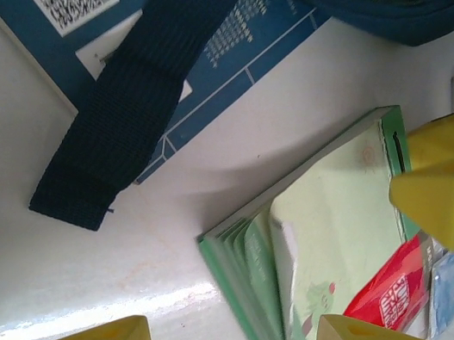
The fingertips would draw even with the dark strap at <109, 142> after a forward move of 0.045 metres.
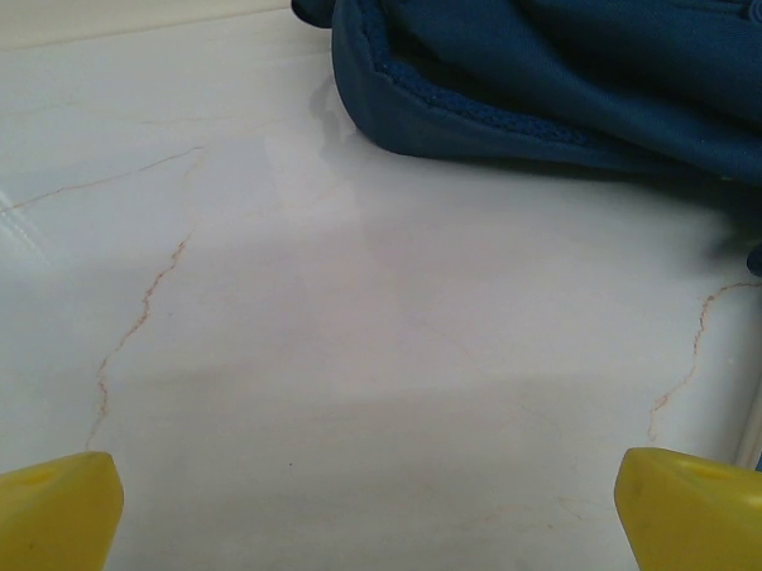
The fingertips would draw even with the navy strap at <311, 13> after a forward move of 0.253 metres.
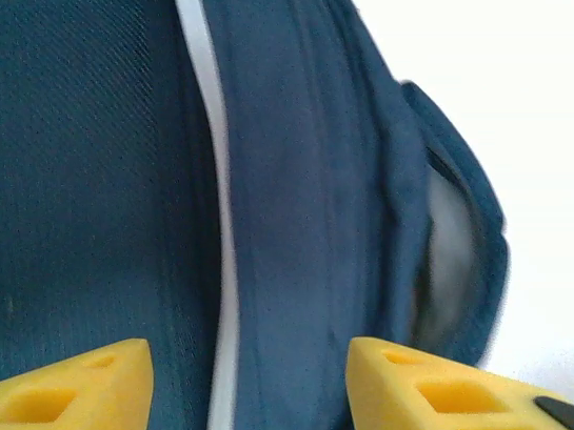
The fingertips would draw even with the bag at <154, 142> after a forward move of 0.067 metres.
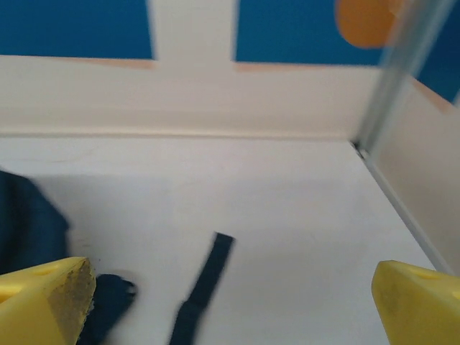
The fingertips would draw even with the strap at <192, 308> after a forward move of 0.116 metres.
